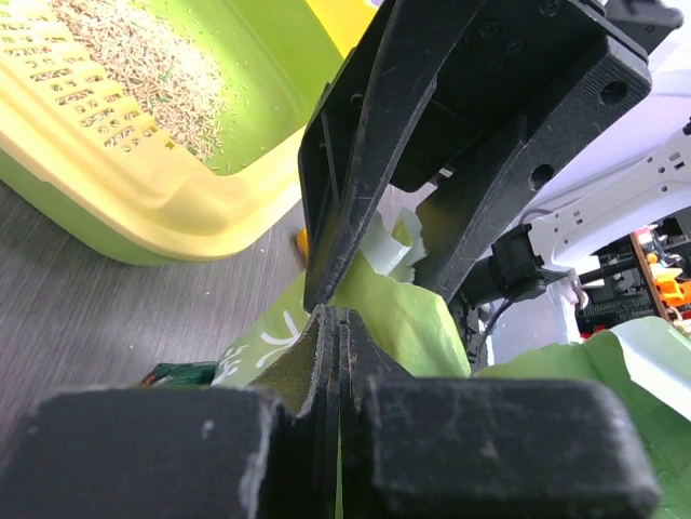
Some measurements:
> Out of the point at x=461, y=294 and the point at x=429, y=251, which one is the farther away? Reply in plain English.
Looks like the point at x=461, y=294.
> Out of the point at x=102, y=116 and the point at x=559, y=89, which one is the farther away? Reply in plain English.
Looks like the point at x=102, y=116.
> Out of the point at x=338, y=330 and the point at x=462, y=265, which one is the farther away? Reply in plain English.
Looks like the point at x=462, y=265.
